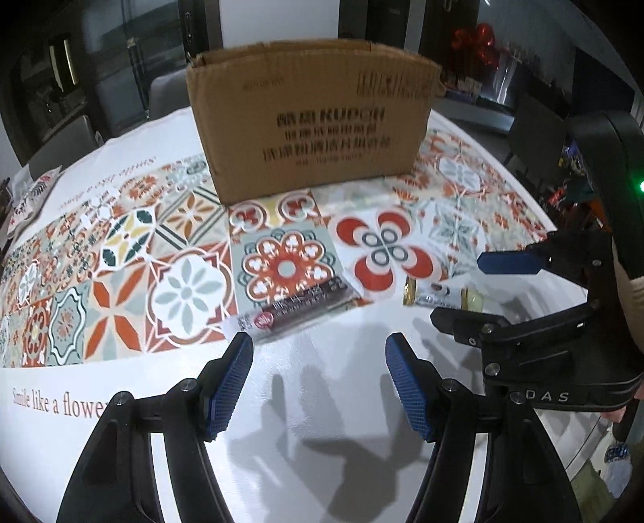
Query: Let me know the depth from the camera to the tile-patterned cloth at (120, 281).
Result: 19.7 cm.
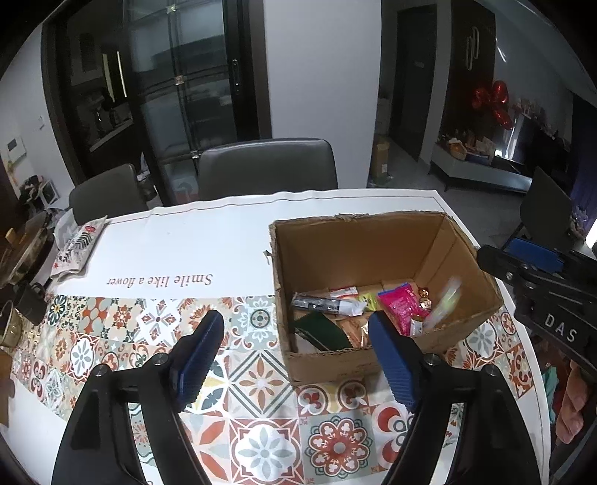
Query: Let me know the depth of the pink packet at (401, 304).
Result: 29.6 cm.
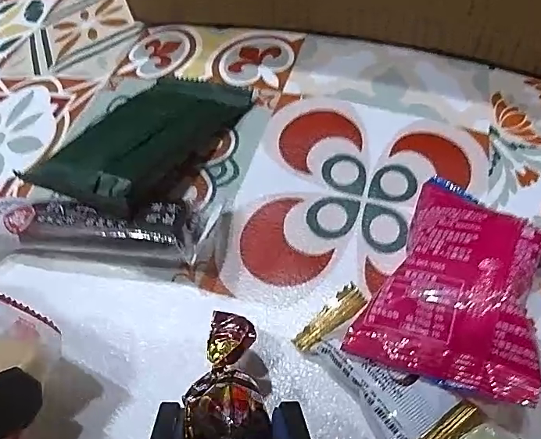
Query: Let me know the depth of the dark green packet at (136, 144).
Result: 17.4 cm.
